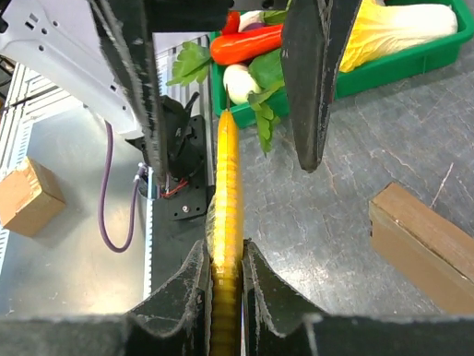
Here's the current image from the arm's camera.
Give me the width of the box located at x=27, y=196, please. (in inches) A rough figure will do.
5
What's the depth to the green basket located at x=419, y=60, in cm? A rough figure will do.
50
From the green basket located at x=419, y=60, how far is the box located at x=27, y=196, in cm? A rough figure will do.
69
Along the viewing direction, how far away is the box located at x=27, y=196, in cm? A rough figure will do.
66
